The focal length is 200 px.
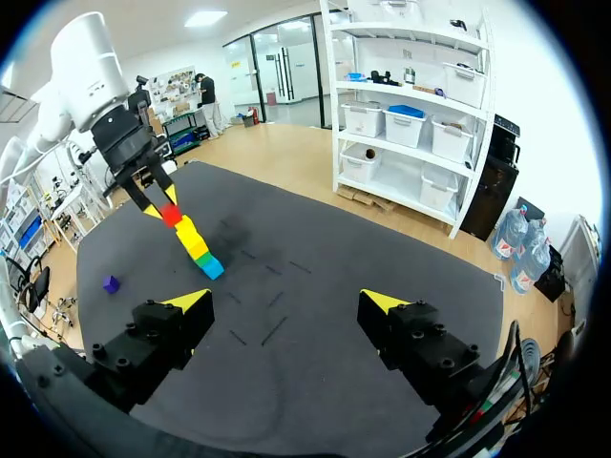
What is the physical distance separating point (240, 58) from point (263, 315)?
5028 mm

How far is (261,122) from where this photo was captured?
4187mm

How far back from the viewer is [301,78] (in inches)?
116.96

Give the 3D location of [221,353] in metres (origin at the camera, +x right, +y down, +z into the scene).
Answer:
(-0.106, 0.195, 0.240)

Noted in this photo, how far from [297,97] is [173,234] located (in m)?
3.752

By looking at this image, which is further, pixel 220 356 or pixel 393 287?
pixel 393 287

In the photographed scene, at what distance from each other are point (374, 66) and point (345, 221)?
167.0 cm

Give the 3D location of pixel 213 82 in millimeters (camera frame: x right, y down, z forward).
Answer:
(-1654, -2926, 3232)

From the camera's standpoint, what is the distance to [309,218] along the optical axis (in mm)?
450

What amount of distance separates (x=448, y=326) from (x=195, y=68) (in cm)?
519.9

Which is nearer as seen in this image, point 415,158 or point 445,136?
point 445,136

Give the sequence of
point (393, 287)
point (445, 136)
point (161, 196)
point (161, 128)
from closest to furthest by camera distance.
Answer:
1. point (393, 287)
2. point (161, 196)
3. point (445, 136)
4. point (161, 128)

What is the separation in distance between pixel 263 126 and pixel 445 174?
3.640 meters

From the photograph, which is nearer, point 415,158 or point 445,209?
point 445,209

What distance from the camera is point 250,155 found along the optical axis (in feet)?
8.943

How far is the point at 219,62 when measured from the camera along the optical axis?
11.098 ft

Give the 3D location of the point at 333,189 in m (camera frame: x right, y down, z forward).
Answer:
(0.369, -0.298, 1.781)

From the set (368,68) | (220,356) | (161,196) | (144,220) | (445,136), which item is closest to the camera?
(220,356)

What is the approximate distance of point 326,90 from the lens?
2.839 metres

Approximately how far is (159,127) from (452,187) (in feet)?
13.321

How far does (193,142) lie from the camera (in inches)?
141.07

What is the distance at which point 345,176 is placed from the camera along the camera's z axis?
65.06 inches

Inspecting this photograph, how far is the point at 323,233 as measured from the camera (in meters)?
0.412
